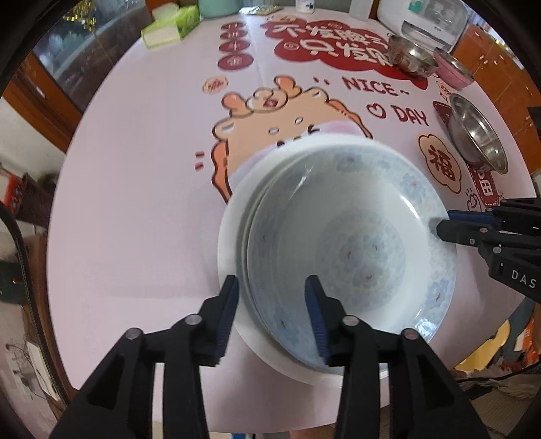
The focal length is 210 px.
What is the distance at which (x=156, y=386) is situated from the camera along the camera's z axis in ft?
0.454

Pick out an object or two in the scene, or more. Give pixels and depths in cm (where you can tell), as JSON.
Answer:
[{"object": "blue-patterned white bowl", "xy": [358, 243], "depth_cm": 15.6}, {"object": "white appliance", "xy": [426, 24]}, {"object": "large white plate", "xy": [233, 216], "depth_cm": 15.8}, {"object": "green tissue box", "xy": [168, 28]}]

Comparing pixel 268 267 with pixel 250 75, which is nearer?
pixel 268 267

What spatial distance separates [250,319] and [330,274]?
6.8cm

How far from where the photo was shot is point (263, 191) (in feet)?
0.534

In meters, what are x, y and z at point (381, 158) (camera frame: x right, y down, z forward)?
(0.097, -0.061, 0.153)

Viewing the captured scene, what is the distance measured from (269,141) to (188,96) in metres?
0.143

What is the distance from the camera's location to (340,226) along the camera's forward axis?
0.159 metres

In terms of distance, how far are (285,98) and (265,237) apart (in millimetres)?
179

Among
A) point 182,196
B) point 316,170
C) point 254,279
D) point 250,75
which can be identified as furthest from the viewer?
point 250,75

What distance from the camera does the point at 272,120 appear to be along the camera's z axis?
8.06 inches

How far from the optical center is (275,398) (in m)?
0.139

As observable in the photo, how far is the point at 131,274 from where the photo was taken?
166 millimetres

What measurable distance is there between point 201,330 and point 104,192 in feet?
0.730

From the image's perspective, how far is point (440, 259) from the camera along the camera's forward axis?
0.138 meters

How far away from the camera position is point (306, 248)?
0.154 m

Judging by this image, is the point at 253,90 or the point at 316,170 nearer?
the point at 316,170

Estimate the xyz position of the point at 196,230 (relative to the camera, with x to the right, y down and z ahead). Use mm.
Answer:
(-64, 1, 176)
